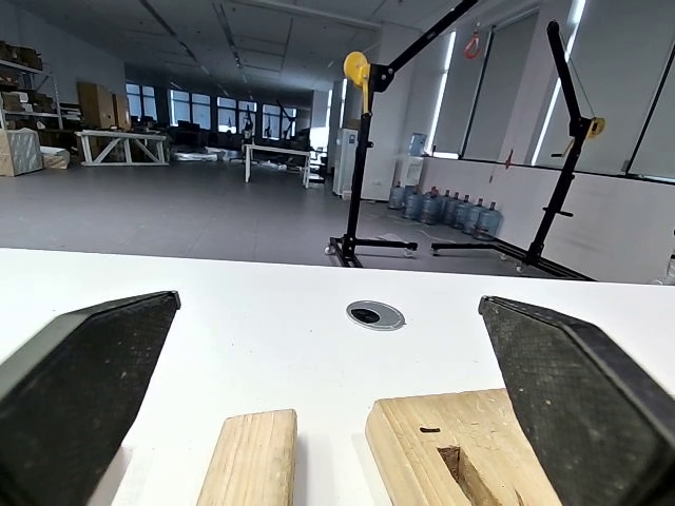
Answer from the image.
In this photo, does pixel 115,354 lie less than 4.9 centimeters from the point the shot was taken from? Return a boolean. False
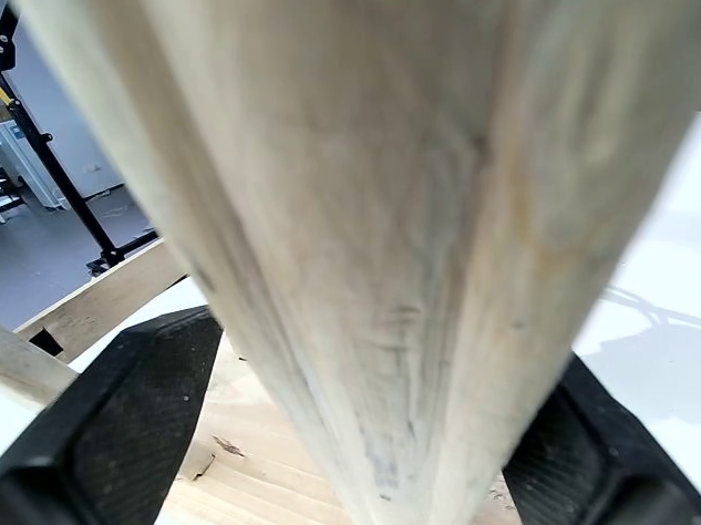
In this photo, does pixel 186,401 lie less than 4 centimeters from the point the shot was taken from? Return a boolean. False
